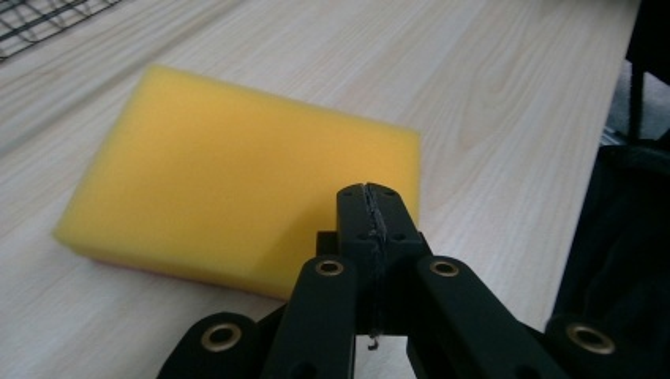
Input: If I'm looking through this camera, how far away is the spot at (120, 262), in m?
Output: 0.116 m.
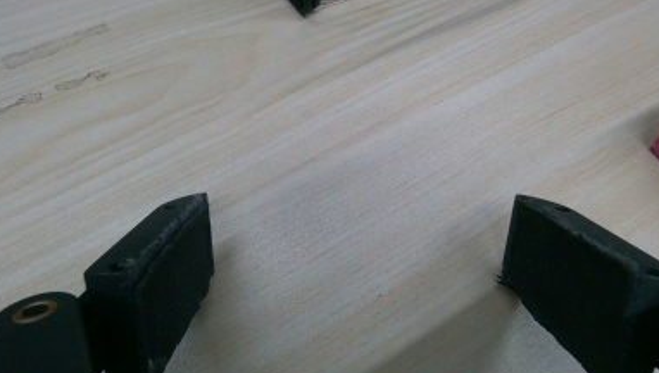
Input: If I'm looking through this camera, how far away is the spot at (121, 12), in m?
Output: 0.157 m.
